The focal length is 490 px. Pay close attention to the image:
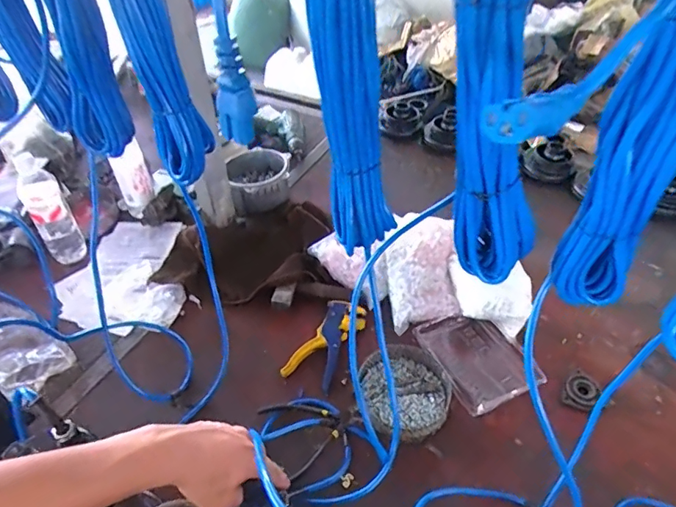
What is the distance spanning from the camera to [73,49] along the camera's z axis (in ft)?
1.779

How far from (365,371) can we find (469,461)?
198mm

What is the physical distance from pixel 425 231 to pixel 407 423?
0.359m

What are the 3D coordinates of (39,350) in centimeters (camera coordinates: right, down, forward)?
(-48.7, 15.9, 79.6)

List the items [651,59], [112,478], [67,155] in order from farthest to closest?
[67,155] → [112,478] → [651,59]

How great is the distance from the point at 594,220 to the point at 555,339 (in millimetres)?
492

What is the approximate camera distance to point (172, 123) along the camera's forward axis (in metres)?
0.535

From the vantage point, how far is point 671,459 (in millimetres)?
690

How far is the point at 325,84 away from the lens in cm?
39.3

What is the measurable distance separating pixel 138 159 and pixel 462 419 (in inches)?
29.35

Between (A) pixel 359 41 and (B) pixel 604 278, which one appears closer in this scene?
(A) pixel 359 41

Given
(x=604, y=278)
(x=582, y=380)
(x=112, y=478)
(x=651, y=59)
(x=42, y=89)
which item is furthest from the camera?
(x=582, y=380)

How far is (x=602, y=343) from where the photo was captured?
831mm

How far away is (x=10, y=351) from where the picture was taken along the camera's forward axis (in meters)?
0.814

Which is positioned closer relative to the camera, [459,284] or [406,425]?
[406,425]

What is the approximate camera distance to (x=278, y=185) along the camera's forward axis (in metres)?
1.084

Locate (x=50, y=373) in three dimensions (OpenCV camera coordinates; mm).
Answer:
(-457, 191, 776)

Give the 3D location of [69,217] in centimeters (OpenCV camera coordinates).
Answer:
(-50.6, -6.7, 92.1)

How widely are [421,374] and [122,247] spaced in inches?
24.93

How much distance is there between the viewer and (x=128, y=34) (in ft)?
1.533

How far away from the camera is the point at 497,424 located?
0.724m

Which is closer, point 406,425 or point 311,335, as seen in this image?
point 406,425

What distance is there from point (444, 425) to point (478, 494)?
0.333 ft
